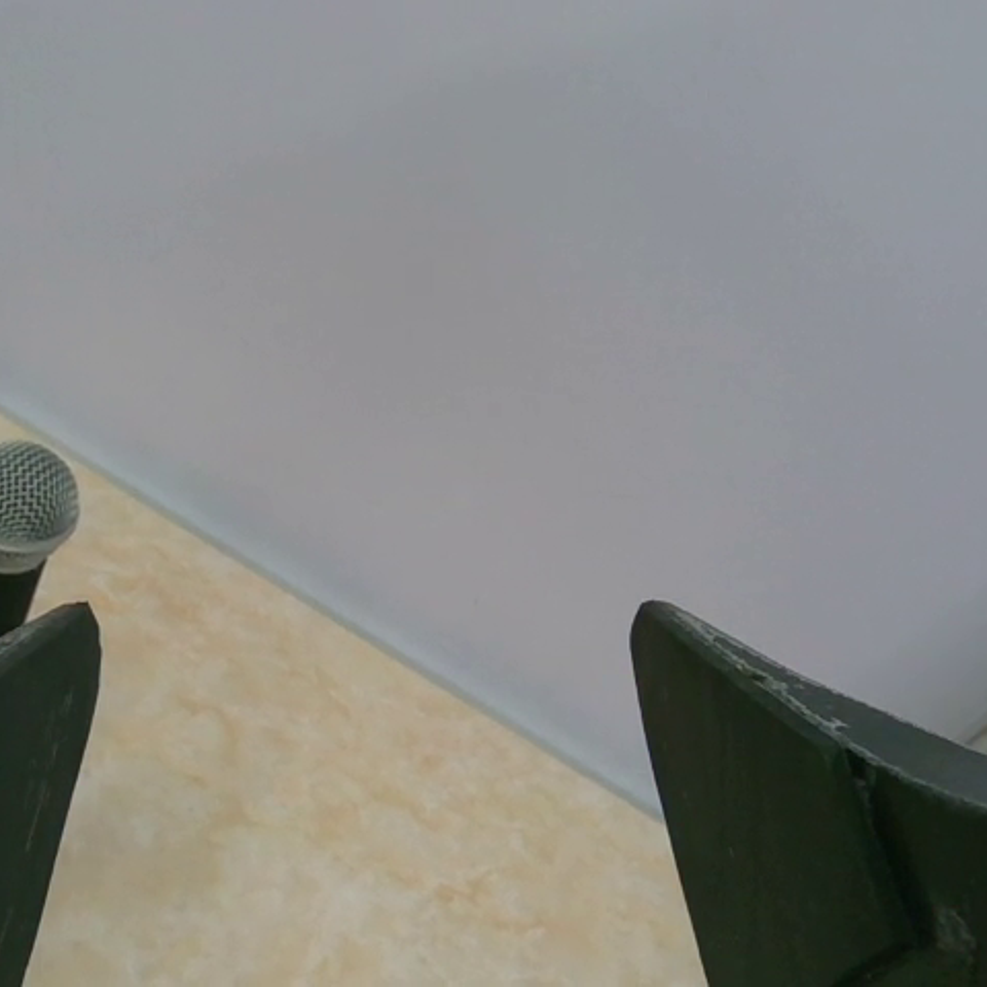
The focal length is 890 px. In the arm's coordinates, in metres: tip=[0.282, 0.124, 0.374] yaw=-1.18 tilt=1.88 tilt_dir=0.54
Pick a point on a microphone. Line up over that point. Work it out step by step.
Microphone: at (7, 556)
Going straight down, the gripper lands: below the picture
Offset right in the picture ≈ -0.086 m
Offset up in the picture ≈ 0.172 m
Picture right, in the arm's axes = (cos(yaw), sin(yaw)) = (cos(-1.18), sin(-1.18)) = (0.381, -0.925)
Picture up, in the arm's axes = (-sin(yaw), cos(yaw)) = (0.925, 0.381)
Move = offset right × picture right + offset up × picture up = -0.086 × (0.381, -0.925) + 0.172 × (0.925, 0.381) = (0.126, 0.145) m
Target = tip + move = (0.282, 0.124) + (0.126, 0.145) = (0.408, 0.269) m
Length of the move = √(0.126² + 0.145²) = 0.192 m
Lined up before the move (within 0.02 m)? 0.192 ≥ 0.02, so no
